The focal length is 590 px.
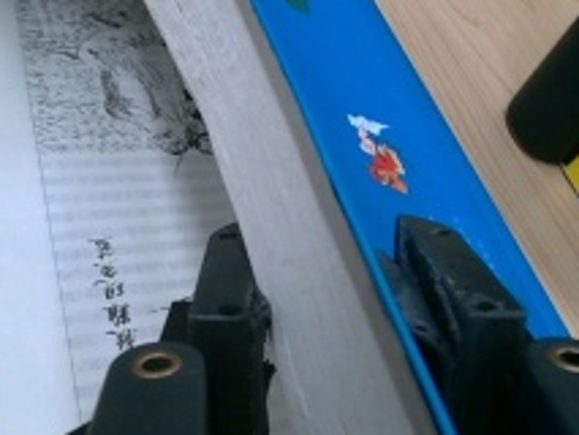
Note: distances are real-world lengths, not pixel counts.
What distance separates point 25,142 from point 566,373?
183 mm

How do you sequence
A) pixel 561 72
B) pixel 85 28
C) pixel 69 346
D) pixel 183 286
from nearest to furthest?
pixel 69 346 < pixel 183 286 < pixel 85 28 < pixel 561 72

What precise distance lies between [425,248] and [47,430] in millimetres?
113

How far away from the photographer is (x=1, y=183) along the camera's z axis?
0.613ft

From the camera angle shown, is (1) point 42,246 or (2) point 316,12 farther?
(2) point 316,12

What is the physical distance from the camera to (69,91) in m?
0.217

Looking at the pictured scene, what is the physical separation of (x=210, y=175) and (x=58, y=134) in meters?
0.055

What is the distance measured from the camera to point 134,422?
0.061m

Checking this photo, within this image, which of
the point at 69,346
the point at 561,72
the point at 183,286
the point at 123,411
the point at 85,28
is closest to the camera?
the point at 123,411

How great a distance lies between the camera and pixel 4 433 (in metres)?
0.147

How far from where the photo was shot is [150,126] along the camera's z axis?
0.724 feet

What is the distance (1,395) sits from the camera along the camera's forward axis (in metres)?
0.152

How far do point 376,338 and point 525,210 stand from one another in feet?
0.673

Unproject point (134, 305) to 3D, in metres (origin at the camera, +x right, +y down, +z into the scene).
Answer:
(-0.047, 0.027, 0.178)

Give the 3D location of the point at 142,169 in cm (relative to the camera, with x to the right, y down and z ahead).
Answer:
(-5.2, -1.7, 20.8)

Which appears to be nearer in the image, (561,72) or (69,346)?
(69,346)

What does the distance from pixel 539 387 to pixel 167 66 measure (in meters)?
0.209

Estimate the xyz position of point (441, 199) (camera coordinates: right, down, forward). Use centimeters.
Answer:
(5.0, -0.6, 19.7)

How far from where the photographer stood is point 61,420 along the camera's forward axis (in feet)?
0.502

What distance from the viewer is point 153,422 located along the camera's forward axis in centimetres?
6.1

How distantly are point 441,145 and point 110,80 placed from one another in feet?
0.420

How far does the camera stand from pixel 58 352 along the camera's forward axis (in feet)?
0.534

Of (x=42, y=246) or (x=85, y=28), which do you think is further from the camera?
(x=85, y=28)
